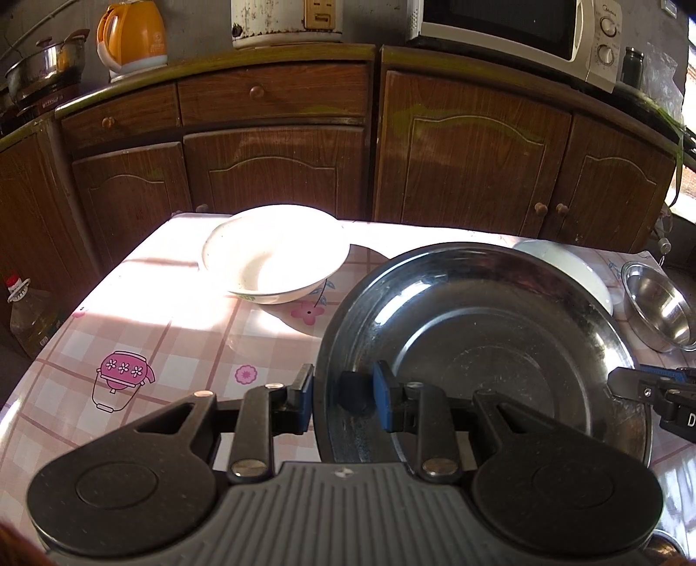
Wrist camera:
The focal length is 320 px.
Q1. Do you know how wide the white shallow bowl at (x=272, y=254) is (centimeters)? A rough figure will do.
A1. 15 cm

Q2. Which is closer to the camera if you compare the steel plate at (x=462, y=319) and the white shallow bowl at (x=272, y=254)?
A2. the steel plate

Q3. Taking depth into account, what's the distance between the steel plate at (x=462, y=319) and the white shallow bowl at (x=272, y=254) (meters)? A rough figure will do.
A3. 0.23 m

